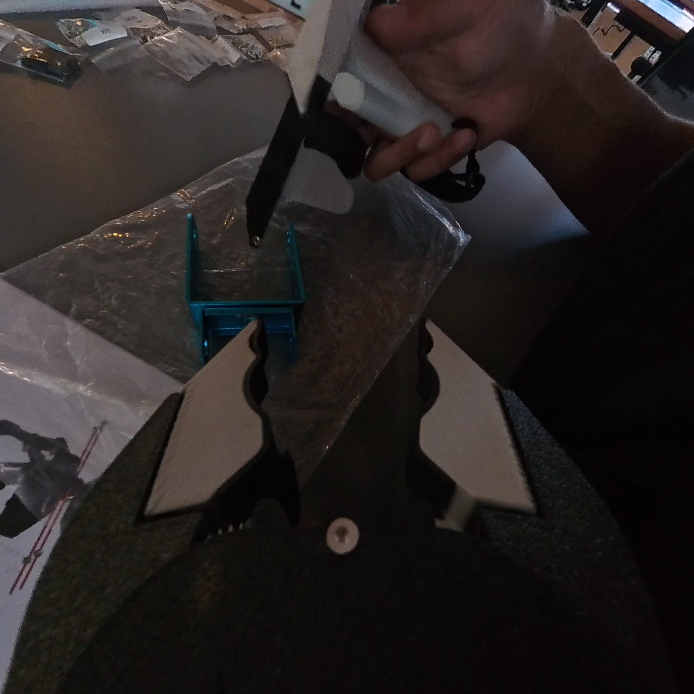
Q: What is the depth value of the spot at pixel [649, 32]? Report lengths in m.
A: Approximately 1.50 m.
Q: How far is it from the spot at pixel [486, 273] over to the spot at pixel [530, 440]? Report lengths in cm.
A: Just about 20 cm.
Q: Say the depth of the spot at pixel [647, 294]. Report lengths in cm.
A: That's 15 cm.
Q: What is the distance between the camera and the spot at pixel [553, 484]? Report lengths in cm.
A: Looks like 6 cm.
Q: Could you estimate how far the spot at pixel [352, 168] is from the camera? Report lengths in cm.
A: Roughly 20 cm from the viewpoint.
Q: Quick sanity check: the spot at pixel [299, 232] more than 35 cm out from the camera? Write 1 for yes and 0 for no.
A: 0
